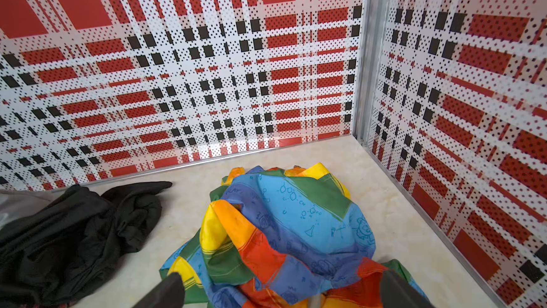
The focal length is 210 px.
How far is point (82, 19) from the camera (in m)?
0.395
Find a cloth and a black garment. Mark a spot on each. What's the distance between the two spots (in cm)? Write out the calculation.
Cloth: at (266, 239), depth ≈ 27.8 cm
Black garment: at (51, 257), depth ≈ 28.8 cm
Offset across the image ≈ 29.7 cm
Depth offset = 28.8 - 27.8 = 1.0 cm
Straight-line distance = √(offset across the image² + depth offset²) = √(29.7² + 1.0²) = 29.7 cm
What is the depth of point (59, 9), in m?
0.381
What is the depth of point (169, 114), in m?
0.533
